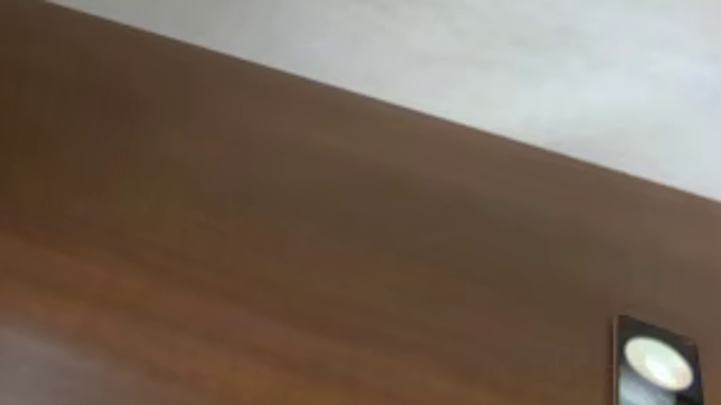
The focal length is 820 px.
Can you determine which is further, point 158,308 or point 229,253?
point 229,253

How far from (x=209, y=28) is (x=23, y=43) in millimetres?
211

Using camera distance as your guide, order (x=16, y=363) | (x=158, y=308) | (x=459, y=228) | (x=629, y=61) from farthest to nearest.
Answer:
(x=629, y=61), (x=459, y=228), (x=158, y=308), (x=16, y=363)

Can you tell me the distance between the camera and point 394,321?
0.653 meters

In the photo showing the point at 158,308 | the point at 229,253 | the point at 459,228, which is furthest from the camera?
the point at 459,228

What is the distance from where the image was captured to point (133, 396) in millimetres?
525

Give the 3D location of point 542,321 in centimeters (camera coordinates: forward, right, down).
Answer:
(70.2, 15.2, 10.0)

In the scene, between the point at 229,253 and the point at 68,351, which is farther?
the point at 229,253

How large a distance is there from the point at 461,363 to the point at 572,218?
0.283 meters

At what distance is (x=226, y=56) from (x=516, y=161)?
361 millimetres

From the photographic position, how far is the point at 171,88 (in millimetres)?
866

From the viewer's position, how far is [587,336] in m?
0.699

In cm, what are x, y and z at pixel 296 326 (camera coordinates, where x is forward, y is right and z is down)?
(61.8, -4.9, 9.3)

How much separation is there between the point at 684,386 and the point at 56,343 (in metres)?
0.486

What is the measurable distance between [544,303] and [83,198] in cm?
40.7

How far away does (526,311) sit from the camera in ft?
2.320

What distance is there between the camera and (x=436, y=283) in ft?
2.322

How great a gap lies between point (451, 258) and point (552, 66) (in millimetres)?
298

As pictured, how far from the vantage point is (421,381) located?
60.6 centimetres

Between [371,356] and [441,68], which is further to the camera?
[441,68]

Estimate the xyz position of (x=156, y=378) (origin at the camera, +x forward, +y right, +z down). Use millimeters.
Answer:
(542, -137, 118)

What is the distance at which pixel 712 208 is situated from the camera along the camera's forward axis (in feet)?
3.114

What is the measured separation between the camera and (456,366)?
629mm
